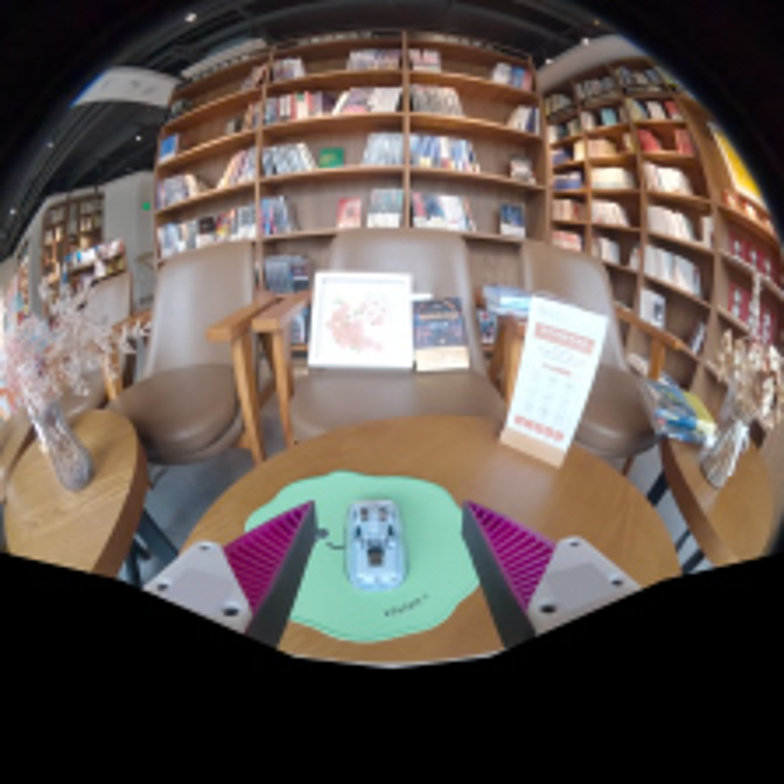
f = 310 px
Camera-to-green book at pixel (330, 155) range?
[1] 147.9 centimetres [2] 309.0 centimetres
1
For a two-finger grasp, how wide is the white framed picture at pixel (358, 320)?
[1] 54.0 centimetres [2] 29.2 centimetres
2
